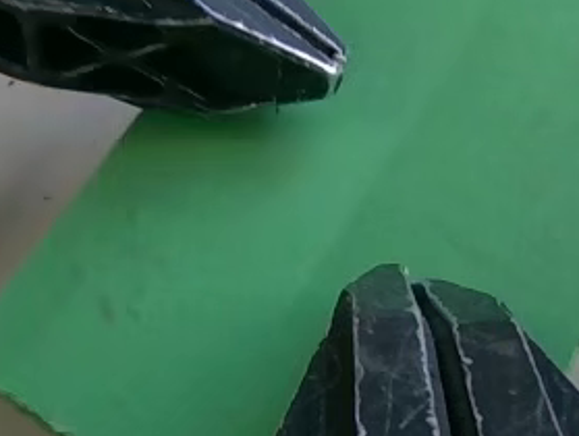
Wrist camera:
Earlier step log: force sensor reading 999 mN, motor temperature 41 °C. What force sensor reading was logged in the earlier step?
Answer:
The force sensor reading was 999 mN.
Which is the far one, point (472, 349) or point (245, 82)? Tell me briefly.
Answer:
Farther: point (245, 82)
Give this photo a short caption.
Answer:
Gripper above a green sheet
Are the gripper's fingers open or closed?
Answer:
Open
If you measured straight from point (405, 30) to the paper located at (528, 61) with a ruler, what would you get? Use mm. Tell me briefly.
Answer:
approx 21 mm
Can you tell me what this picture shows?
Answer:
Two dark, scuffed gripper fingers are over a flat green sheet that lies on a paler surface.
